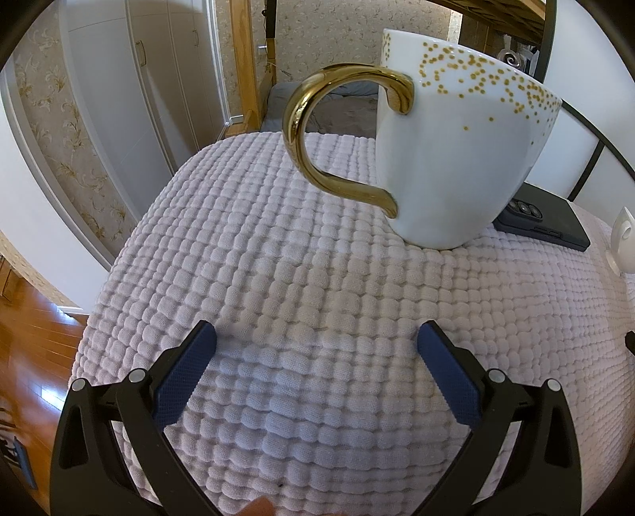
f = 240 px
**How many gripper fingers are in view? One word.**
Two

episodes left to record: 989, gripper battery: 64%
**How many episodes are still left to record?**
989 episodes

**What's the distance to the gold-handled mug at (457, 158) from the camera position?**
7.8 centimetres

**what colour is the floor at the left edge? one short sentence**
The floor is a glossy reddish brown.

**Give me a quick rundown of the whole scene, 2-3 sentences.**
A gripper with dark blue pads is open over a pale quilted surface. A white mug with gold dots and a gold handle sits ahead of it, with a black phone to its right. Behind are white cupboard doors, patterned wallpaper and some wooden framing.

**Report the depth value at the spot at pixel (147, 303).**
11.8 centimetres

